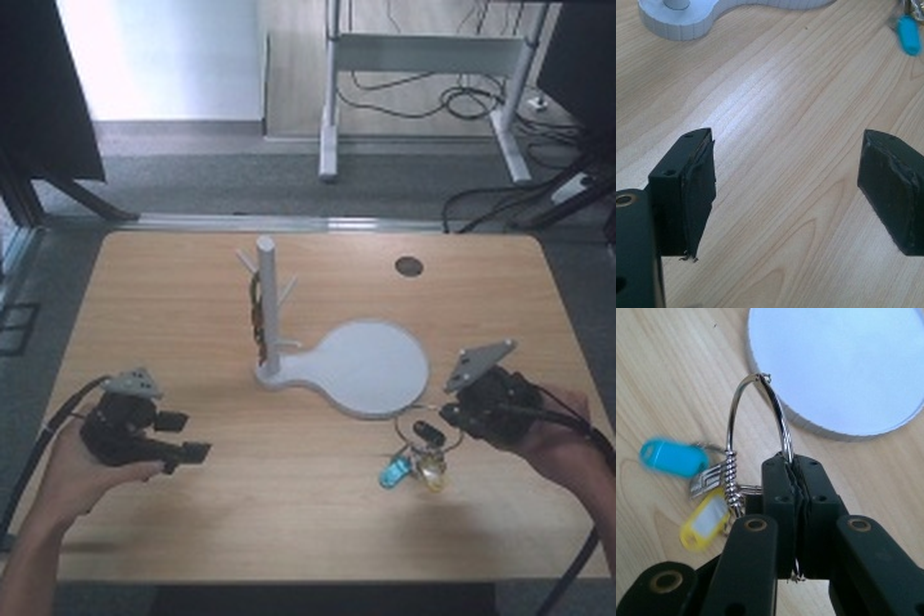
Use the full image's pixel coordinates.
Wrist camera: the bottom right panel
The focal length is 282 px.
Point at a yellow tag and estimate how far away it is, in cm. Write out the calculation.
Position in the image: (704, 522)
Edges: (693, 510), (721, 531)
Apparent size = √((721 - 693)² + (531 - 510)²) = 35 px
Actual size ≈ 2.4 cm
Distance from the camera = focal length × actual size / apparent size = 282 × 2.4 / 35 = 19.3 cm
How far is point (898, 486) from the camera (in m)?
0.232
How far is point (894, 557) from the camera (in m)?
0.060
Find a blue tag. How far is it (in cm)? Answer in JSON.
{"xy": [672, 457], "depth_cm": 19.2}
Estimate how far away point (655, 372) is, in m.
0.209
